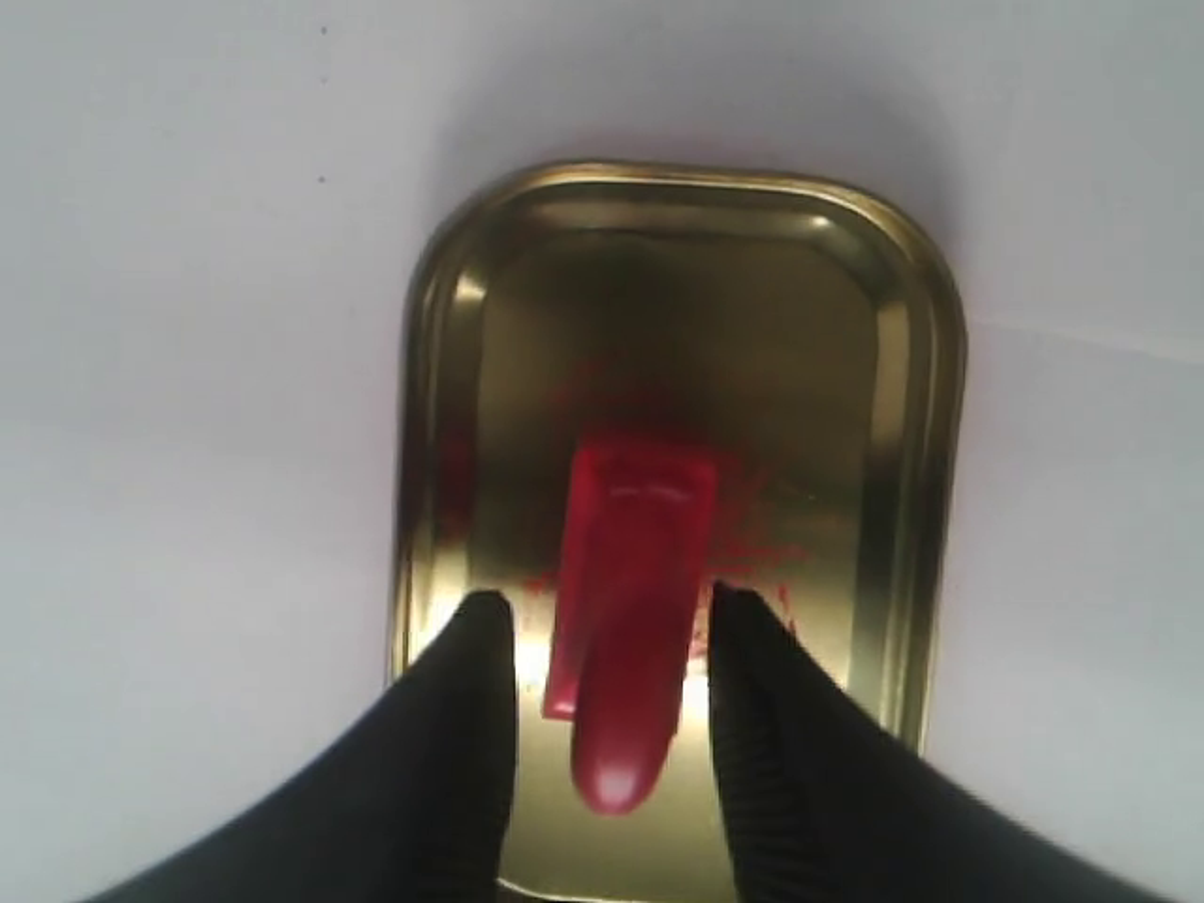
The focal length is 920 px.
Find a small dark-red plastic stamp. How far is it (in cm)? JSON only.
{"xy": [633, 565], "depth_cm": 12.7}
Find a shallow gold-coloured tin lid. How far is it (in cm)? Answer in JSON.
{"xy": [930, 375], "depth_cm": 15.2}
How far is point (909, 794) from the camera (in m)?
0.073
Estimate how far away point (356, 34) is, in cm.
15.6
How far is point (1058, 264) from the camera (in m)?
0.151
